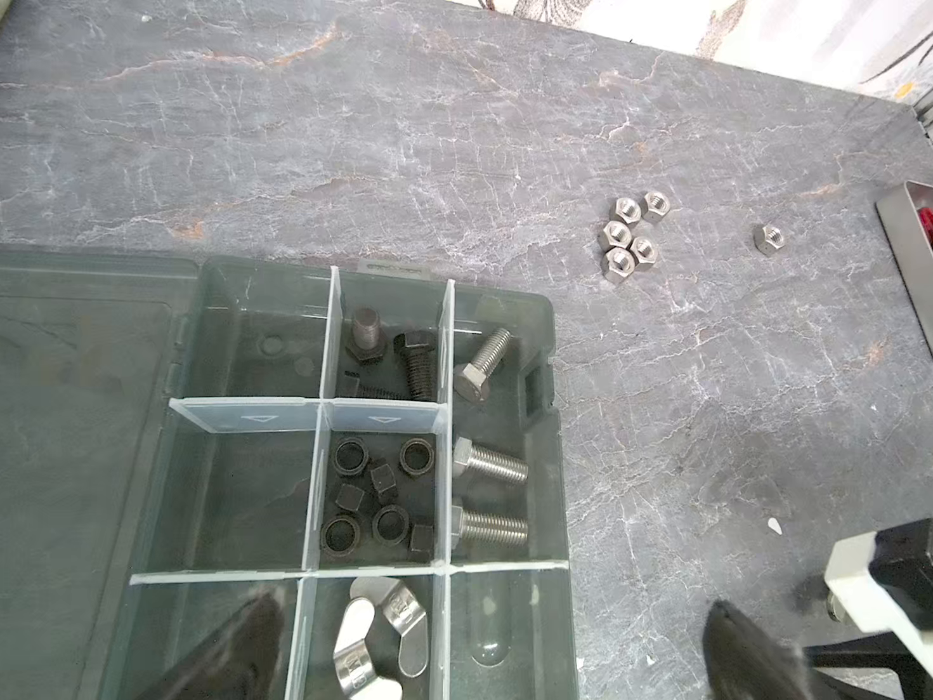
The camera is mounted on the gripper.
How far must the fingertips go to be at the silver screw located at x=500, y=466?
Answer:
Something like 16.5 cm.
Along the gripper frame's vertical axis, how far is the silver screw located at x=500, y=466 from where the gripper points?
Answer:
The gripper should go 7.5 cm down.
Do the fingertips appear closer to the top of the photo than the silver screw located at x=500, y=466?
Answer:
No.
